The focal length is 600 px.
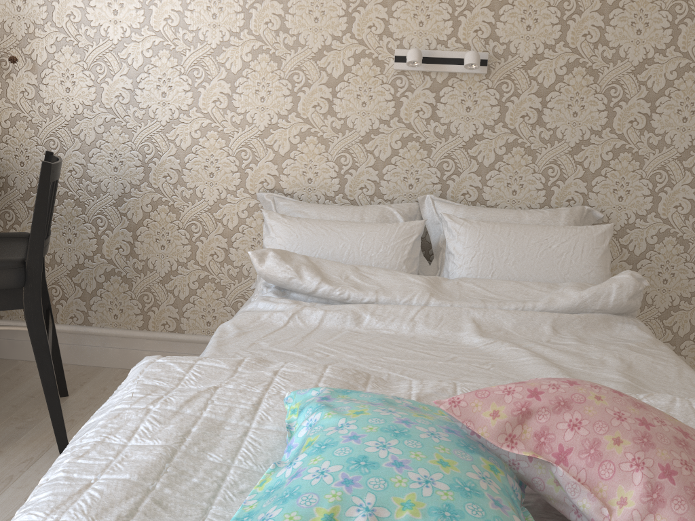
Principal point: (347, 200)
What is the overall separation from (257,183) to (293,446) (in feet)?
4.96

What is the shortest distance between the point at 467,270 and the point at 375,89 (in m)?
0.73

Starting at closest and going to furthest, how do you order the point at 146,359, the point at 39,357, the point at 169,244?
1. the point at 146,359
2. the point at 39,357
3. the point at 169,244

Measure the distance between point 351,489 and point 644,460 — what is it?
334 mm

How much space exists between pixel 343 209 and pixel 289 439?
1285 millimetres

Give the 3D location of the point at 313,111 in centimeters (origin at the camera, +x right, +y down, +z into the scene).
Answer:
(-12, -32, 218)

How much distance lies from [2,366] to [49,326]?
2.11 ft

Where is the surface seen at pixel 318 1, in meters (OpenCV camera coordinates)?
(-0.10, -0.71, 2.13)

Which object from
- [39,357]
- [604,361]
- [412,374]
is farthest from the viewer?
[39,357]

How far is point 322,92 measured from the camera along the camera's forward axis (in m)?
2.17

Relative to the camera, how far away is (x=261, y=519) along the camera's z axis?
0.63m

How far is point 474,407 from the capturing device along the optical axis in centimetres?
75

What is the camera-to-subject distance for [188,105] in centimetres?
221

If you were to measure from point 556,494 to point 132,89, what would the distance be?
1.99 meters

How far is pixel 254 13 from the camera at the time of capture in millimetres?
2150

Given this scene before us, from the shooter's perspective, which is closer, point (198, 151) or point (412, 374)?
point (412, 374)

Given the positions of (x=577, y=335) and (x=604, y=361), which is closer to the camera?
(x=604, y=361)

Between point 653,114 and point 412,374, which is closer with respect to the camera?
point 412,374

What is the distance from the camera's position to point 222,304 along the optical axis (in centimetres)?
230

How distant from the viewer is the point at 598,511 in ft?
2.15

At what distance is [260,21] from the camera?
2154mm

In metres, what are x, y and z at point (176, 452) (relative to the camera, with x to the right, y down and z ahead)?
(-0.24, 0.36, 0.86)

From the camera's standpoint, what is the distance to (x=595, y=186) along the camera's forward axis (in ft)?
6.99
